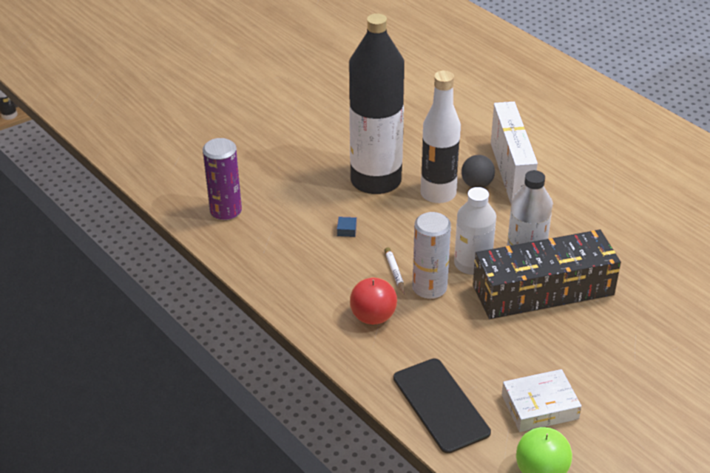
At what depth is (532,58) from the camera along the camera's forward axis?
226.1 cm

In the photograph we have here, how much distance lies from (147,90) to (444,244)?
0.770 m

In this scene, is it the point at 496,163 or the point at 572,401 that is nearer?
the point at 572,401

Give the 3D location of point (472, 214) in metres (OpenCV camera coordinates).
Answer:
(0.176, -0.033, 1.742)

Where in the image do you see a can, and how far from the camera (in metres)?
(431, 255), 1.704 metres

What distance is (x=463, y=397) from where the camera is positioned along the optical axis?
161.2 cm

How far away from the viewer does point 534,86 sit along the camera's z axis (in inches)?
86.21

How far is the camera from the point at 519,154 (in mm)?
1893

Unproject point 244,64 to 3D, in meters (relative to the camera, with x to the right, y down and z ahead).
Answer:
(-0.213, -0.332, 2.254)

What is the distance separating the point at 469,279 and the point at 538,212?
15.3cm

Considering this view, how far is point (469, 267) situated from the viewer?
5.901 ft

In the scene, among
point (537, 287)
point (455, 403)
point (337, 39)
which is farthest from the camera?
point (337, 39)

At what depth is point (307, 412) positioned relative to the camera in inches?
105.39

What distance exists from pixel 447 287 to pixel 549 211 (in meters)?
0.192

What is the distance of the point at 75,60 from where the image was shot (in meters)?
2.270

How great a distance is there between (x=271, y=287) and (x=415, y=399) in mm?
314

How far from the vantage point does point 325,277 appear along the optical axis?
180.6 cm

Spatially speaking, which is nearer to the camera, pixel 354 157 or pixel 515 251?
pixel 515 251
